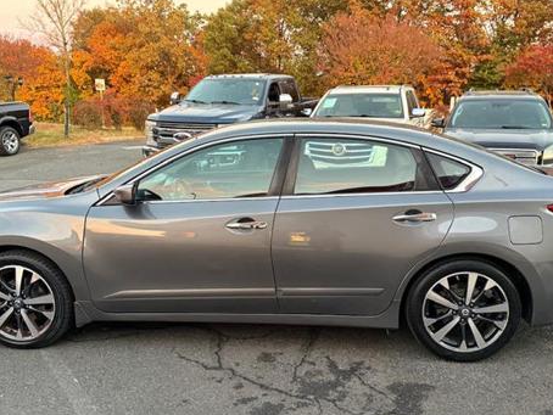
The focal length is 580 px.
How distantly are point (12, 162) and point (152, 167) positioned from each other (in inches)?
466

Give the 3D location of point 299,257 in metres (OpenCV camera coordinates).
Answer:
(0.14, 0.31, 3.65)

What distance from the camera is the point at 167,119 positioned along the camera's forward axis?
10.9 metres

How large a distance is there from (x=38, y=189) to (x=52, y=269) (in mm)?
899

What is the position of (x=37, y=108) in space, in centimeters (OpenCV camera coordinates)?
(-1595, -657, 3873)

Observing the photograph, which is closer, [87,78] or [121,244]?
[121,244]

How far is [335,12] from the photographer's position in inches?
1434

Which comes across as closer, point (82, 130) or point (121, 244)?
point (121, 244)

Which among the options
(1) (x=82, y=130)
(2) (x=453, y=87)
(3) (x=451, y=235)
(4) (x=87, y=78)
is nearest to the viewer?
(3) (x=451, y=235)

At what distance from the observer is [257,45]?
4208cm

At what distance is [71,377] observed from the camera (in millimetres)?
3585

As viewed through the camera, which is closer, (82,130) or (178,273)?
(178,273)

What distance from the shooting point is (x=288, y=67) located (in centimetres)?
3707

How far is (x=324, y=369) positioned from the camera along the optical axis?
3669mm

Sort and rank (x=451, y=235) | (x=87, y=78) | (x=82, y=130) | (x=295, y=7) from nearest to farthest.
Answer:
(x=451, y=235), (x=82, y=130), (x=295, y=7), (x=87, y=78)

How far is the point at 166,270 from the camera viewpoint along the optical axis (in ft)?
12.4

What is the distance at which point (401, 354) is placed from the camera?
3848mm

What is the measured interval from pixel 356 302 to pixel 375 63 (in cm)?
2040

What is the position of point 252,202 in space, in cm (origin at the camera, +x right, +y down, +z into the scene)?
(-15, -3, 372)

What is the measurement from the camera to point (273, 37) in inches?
1503

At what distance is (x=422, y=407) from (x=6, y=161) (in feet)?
44.9

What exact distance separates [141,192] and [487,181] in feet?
7.26

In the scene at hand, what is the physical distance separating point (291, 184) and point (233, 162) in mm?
434
